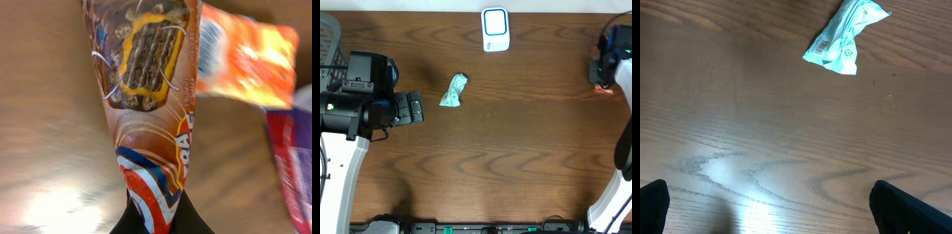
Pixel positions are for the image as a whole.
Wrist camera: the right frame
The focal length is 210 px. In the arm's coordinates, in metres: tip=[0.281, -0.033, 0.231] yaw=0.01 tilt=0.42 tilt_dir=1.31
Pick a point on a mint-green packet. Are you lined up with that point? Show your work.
Mint-green packet: pixel (845, 39)
Going straight down, the gripper lands at: (750, 130)
Offset right in the picture ≈ 0.127 m
Offset up in the picture ≈ 0.132 m
Picture right, in the arm's axes = (cos(yaw), sin(yaw)) = (cos(0.01), sin(0.01)) = (1.000, 0.010)
Picture up, in the arm's axes = (-sin(yaw), cos(yaw)) = (-0.010, 1.000)
Move = offset right × picture right + offset up × picture up = 0.127 × (1.000, 0.010) + 0.132 × (-0.010, 1.000) = (0.126, 0.133) m
Goal = tip + move = (0.281, -0.033) + (0.126, 0.133) = (0.407, 0.100) m
Distance to move = √(0.126² + 0.133²) = 0.183 m
Lined up (within 0.02 m)? 0.183 ≥ 0.02, so no
